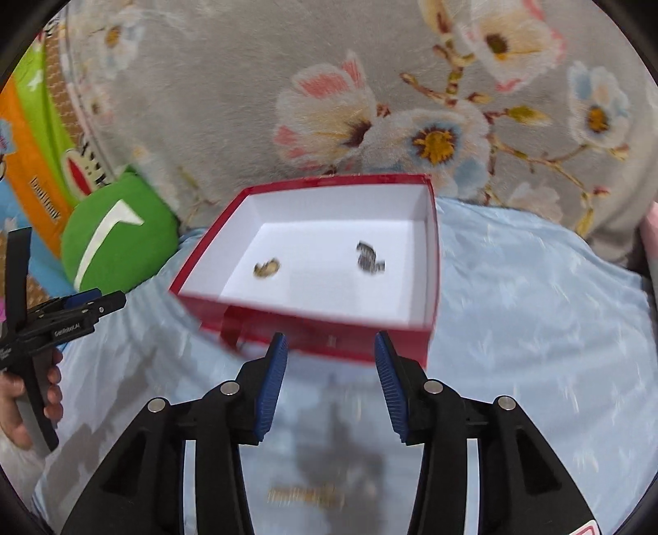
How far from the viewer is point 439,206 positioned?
39.1 cm

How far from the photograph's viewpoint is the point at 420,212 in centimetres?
38.3

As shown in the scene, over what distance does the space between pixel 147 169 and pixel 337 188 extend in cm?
44.5

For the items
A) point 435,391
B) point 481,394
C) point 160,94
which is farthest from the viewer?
point 160,94

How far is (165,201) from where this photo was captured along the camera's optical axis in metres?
0.51

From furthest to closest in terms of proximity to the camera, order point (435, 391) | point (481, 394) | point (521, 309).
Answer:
point (521, 309)
point (481, 394)
point (435, 391)

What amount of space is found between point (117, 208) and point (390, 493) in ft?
2.35

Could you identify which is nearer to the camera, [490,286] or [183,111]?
[490,286]

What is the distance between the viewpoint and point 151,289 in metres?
0.45

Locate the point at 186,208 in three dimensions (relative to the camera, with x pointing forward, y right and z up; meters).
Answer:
(0.520, -0.343, 0.163)

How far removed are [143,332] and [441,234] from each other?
1.757 ft

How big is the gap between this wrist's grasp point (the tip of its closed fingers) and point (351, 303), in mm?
199

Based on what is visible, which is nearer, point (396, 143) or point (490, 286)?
point (490, 286)

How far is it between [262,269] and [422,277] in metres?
0.24

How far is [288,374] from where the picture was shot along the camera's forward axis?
10.81 inches

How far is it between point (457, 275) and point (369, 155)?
0.23m

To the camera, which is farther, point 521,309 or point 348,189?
point 348,189

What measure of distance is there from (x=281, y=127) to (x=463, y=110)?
0.28m

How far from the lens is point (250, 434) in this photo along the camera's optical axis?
0.06 m

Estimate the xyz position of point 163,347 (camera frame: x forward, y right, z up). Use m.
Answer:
(0.328, -0.264, -0.112)

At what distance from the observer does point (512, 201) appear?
358mm

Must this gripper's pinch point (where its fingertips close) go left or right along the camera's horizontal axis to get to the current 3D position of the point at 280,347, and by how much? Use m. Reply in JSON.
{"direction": "left", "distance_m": 0.023}

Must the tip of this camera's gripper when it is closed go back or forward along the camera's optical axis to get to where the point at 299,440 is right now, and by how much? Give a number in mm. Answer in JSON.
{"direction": "forward", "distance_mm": 84}

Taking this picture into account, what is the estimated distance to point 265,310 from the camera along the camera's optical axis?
23.8 cm

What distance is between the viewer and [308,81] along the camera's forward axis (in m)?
0.28

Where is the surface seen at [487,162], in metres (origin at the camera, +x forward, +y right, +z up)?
(0.326, 0.253, 0.184)

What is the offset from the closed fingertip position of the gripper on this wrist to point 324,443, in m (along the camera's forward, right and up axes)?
(0.079, -0.008, -0.124)
